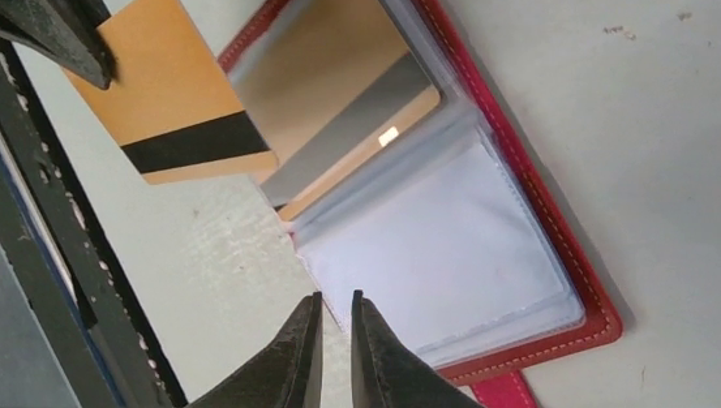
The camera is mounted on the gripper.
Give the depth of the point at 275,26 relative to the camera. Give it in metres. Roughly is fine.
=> 0.21 m
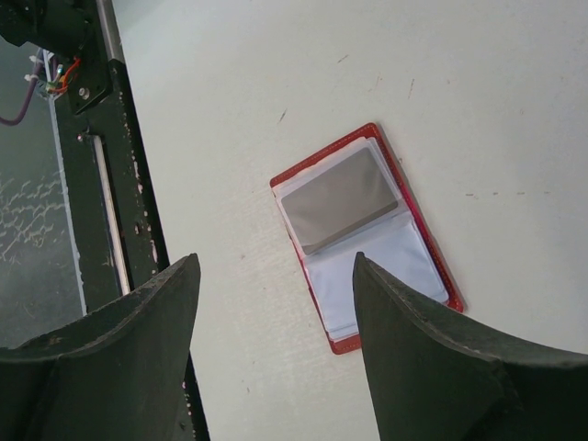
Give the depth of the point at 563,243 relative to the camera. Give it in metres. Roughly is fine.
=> 0.26 m
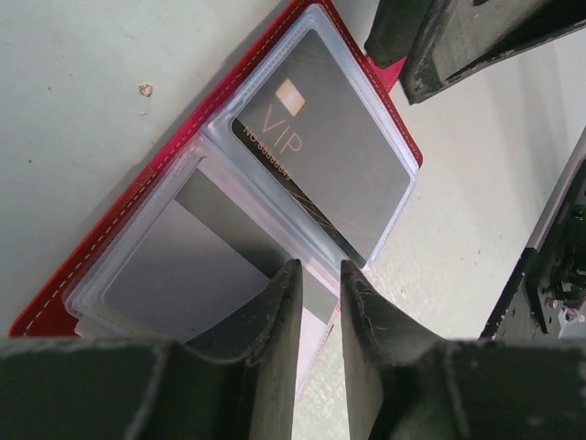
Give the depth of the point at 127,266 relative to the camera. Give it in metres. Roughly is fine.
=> 0.12 m
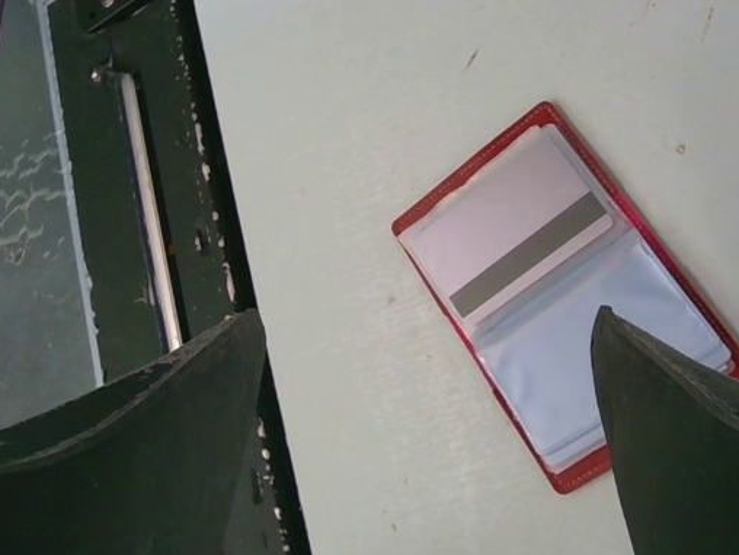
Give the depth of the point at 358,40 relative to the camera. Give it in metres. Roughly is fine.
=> 0.36 m
